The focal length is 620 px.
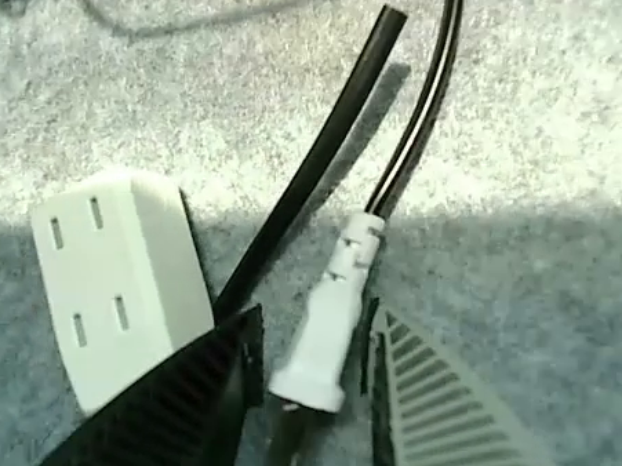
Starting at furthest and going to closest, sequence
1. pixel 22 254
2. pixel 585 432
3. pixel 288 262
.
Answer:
pixel 22 254, pixel 288 262, pixel 585 432

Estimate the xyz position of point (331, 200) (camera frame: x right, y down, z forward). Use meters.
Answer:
(0.005, -0.007, 0.142)

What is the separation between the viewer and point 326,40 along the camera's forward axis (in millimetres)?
145

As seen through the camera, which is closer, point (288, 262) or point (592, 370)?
point (592, 370)

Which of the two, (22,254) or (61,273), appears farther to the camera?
(22,254)

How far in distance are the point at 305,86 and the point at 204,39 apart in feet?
0.098

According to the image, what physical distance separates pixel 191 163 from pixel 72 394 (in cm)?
6.9

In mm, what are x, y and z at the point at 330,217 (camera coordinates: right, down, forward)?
(4, -4, 142)

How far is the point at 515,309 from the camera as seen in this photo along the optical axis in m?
0.129

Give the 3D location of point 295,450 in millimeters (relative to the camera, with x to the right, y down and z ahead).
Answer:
(-3, 49, 140)

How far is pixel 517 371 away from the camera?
0.128 metres

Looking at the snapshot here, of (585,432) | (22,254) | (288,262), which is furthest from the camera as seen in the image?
(22,254)

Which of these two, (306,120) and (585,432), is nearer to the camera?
(585,432)

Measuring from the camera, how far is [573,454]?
124 millimetres

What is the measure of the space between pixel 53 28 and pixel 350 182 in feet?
0.313

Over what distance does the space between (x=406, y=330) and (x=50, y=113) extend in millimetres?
114

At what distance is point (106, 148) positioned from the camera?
6.35 inches

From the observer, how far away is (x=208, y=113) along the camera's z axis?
0.153 m

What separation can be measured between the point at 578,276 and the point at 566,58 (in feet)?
0.145

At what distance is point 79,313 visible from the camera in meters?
0.139

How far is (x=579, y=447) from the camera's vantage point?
0.124 meters

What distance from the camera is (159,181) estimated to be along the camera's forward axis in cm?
14.6

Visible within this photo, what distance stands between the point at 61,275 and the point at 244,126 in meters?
0.055
